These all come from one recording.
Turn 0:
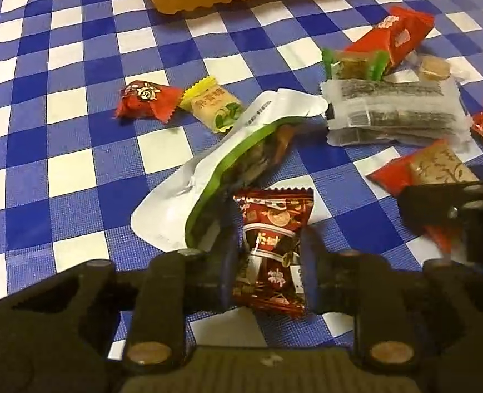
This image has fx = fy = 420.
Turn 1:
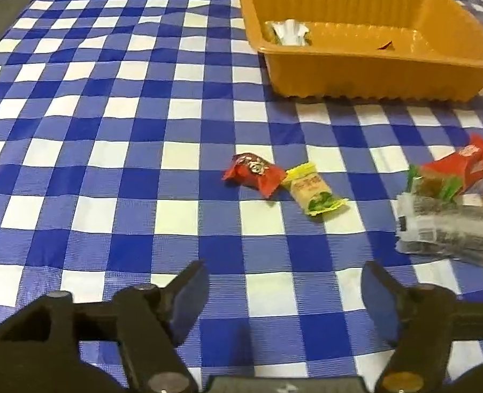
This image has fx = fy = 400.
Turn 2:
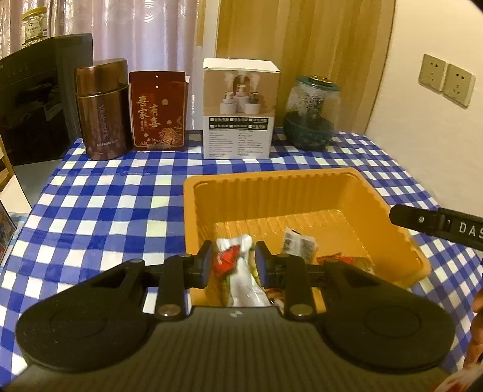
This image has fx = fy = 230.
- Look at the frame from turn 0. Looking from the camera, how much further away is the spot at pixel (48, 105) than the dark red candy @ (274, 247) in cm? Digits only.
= 9.3
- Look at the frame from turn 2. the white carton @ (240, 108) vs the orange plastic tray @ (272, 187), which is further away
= white carton
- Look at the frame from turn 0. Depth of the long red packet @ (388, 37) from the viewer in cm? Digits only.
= 24.7
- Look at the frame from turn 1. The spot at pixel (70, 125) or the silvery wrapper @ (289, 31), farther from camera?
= silvery wrapper @ (289, 31)
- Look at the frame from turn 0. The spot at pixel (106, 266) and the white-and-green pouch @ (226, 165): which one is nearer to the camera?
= spot at pixel (106, 266)
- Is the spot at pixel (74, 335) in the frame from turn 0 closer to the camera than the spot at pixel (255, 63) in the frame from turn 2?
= Yep
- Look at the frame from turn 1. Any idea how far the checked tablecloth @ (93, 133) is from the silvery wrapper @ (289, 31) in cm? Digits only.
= 22.6
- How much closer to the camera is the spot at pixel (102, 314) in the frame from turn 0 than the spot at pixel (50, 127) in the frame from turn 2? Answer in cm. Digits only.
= 45.7
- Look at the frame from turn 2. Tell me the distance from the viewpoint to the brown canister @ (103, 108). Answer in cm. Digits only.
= 35.2
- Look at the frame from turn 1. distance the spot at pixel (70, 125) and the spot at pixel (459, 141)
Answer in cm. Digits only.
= 34.7
